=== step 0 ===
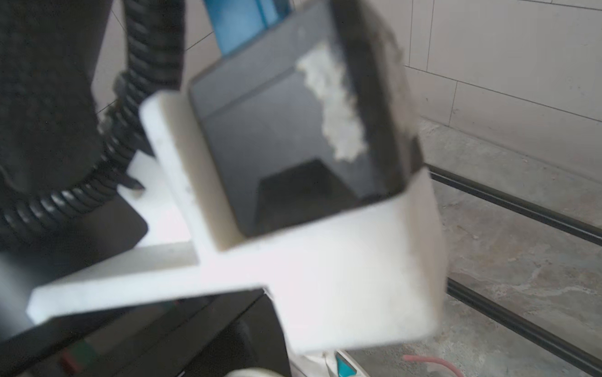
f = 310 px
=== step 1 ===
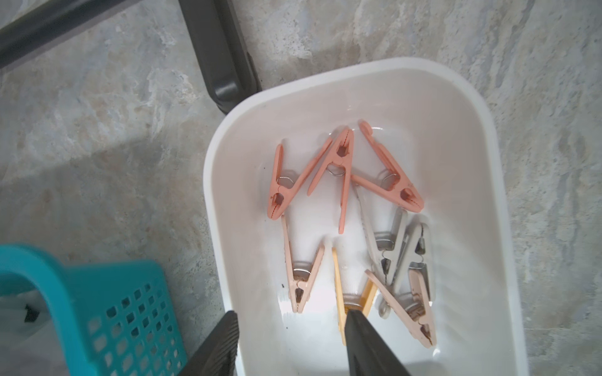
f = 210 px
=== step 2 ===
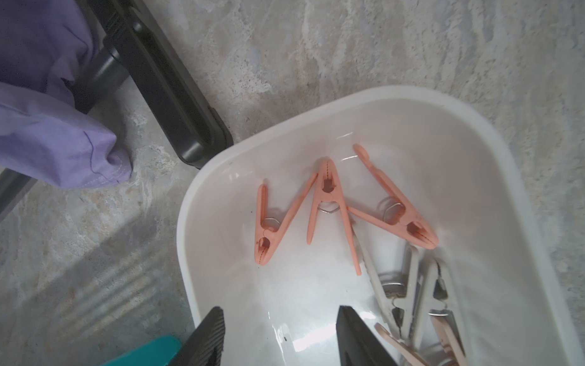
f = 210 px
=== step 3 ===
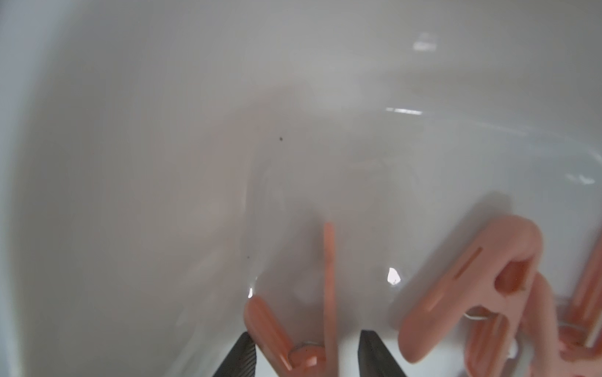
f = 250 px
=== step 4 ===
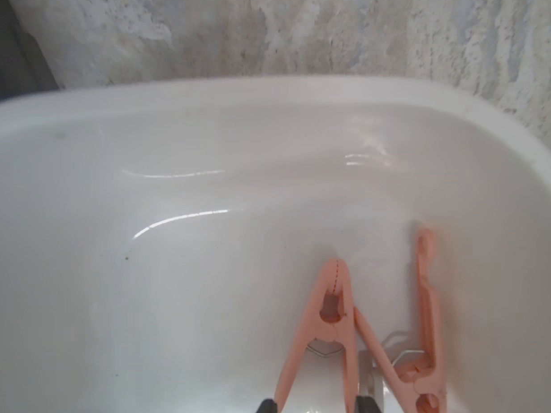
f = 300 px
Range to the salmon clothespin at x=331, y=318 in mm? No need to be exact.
Roughly 113 millimetres from the viewpoint.
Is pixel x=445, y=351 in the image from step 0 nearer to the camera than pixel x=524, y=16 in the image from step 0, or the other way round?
Pixel x=445, y=351 in the image from step 0 is the nearer one.
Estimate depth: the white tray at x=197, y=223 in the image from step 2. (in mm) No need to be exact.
It's roughly 128 millimetres from the lens.
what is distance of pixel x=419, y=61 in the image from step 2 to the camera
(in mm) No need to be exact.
Its depth is about 159 millimetres.
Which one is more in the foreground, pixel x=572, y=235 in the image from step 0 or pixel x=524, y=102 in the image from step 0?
Looks like pixel x=572, y=235 in the image from step 0.
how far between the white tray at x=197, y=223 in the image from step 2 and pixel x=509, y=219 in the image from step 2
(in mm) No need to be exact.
The distance is about 164 millimetres.
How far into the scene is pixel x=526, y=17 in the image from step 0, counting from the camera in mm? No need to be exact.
I'd say 424 millimetres.
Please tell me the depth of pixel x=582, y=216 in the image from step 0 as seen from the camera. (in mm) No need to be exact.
That's 416 millimetres.
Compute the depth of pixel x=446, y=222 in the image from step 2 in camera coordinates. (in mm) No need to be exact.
I'd estimate 145 millimetres.
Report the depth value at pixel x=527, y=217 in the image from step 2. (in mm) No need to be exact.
About 101 millimetres from the camera.
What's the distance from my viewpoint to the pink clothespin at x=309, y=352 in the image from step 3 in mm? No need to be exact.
Somewhere near 90 millimetres.
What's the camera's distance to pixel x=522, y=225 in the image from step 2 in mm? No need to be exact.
I'd say 101 millimetres.
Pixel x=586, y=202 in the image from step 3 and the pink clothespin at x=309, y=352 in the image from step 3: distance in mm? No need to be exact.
It's about 107 millimetres.
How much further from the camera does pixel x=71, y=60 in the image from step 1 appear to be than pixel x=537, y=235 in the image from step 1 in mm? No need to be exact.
It's 39 millimetres deeper.
